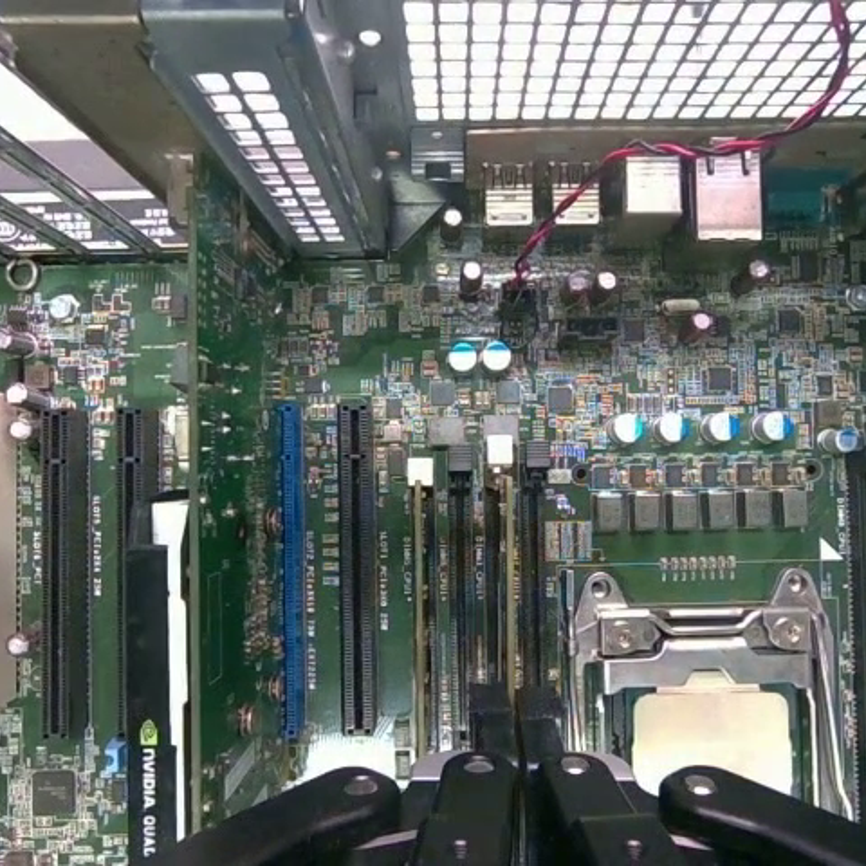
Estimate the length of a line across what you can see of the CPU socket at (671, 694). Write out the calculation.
True size ≈ 7.3 cm
Edge pixels: (572, 696), (836, 691)
Size in the image = √((836 − 572)² + (696 − 691)²) = 264 px
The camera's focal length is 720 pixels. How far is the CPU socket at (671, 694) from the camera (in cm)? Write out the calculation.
Distance from the camera = focal length × true size ÷ size in the image = 720 × 7.3 ÷ 264 = 19.9 cm
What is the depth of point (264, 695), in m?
0.170
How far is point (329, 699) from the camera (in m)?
0.201
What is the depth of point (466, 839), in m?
0.081
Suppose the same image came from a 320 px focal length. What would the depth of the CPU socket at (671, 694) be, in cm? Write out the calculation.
Distance from the camera = focal length × true size ÷ size in the image = 320 × 7.3 ÷ 264 = 8.8 cm
